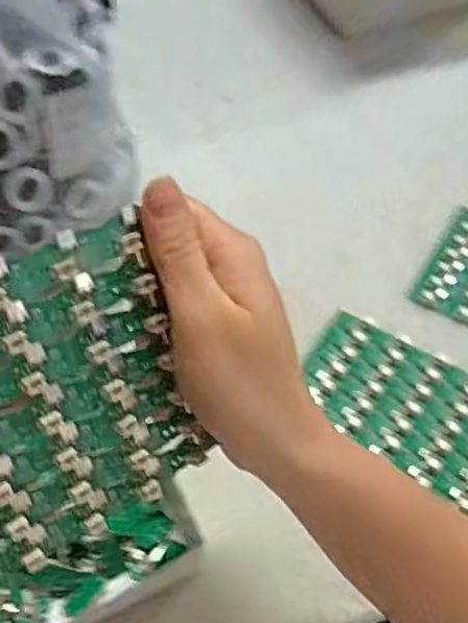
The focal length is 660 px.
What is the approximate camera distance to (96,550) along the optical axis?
385 mm

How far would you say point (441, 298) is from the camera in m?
0.545

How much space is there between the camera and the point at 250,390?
0.871ft

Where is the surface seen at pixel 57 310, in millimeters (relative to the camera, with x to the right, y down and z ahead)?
(-70, 2, 267)

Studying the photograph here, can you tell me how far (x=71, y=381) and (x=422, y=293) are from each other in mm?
353

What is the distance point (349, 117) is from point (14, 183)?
0.351 metres

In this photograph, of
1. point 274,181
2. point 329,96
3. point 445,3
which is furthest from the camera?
point 445,3

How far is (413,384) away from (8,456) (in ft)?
1.056

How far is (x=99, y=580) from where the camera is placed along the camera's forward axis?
38.0cm

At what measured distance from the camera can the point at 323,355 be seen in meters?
0.497

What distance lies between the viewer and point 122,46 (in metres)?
0.720

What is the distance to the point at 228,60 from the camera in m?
0.718

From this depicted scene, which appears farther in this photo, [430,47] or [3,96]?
[430,47]

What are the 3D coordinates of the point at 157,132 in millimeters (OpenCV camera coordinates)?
(-69, -147, 635)

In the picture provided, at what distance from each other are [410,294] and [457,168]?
15.0cm

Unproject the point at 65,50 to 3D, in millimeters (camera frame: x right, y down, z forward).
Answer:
(-99, -143, 427)

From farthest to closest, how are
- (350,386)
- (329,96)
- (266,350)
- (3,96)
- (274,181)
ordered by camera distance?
1. (329,96)
2. (274,181)
3. (350,386)
4. (3,96)
5. (266,350)

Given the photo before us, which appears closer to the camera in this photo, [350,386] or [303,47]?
[350,386]

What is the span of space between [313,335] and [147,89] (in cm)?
30.9

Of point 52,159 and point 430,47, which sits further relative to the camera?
point 430,47

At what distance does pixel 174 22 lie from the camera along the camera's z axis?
75.7cm

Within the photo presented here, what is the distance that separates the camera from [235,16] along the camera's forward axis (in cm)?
77.5
